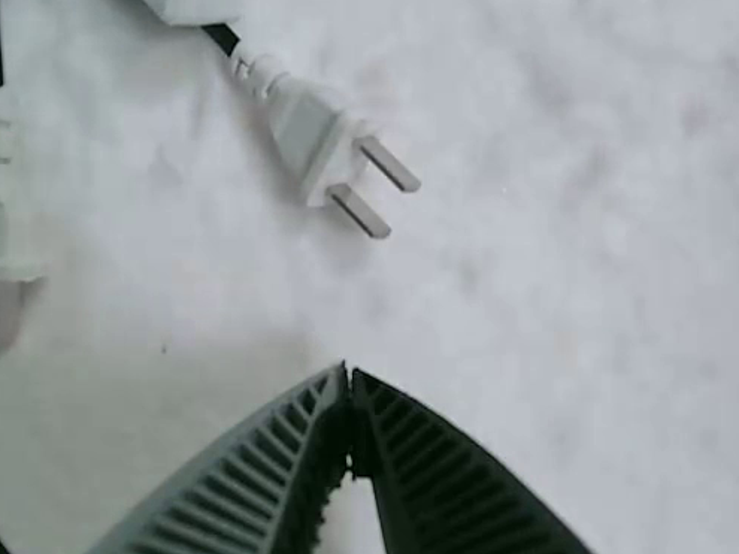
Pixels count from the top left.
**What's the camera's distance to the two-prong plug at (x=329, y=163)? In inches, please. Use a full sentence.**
In camera coordinates, the two-prong plug at (x=329, y=163) has a depth of 4.9 in.

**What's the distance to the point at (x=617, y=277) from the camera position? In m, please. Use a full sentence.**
From where the picture was taken, the point at (x=617, y=277) is about 0.136 m away.

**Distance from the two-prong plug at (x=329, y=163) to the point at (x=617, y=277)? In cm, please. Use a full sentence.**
A straight line from the point at (x=617, y=277) to the two-prong plug at (x=329, y=163) would be 6.2 cm long.

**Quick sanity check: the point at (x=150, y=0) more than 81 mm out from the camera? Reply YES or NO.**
YES

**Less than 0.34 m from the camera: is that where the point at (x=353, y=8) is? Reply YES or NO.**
YES

